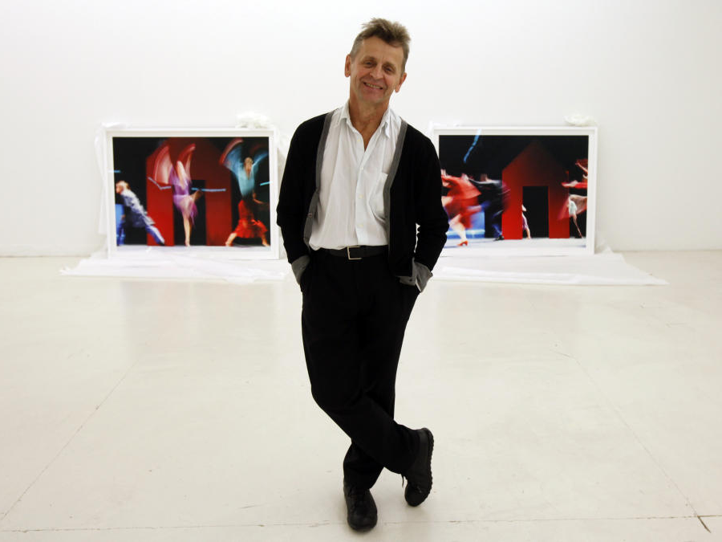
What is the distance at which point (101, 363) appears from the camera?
3702mm

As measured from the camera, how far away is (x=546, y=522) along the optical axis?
226 cm

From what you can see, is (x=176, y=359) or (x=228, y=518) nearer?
(x=228, y=518)

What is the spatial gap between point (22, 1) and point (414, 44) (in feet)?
11.0

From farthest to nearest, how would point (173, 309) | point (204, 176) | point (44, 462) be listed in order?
point (204, 176)
point (173, 309)
point (44, 462)

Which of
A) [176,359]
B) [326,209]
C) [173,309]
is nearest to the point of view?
[326,209]

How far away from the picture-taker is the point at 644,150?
263 inches

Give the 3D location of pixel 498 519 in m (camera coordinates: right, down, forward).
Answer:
(0.42, 0.75, 2.28)

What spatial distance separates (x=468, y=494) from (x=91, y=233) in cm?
519

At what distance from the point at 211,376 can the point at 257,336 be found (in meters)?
0.66

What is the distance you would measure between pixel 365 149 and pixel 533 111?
486cm

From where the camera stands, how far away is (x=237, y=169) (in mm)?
6498

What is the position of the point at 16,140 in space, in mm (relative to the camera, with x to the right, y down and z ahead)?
(-3020, -1139, 6574)

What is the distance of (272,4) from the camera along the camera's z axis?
640 cm

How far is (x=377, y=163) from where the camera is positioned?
2.09 meters

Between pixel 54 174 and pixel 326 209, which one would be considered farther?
pixel 54 174

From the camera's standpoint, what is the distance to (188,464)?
2.62 m

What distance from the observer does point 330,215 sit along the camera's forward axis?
82.2 inches

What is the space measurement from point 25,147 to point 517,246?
4397 mm

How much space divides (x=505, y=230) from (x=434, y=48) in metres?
1.69

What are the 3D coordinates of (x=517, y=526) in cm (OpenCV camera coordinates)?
(46, 76, 223)

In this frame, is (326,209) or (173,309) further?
(173,309)

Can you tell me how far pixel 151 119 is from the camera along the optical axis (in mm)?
6541
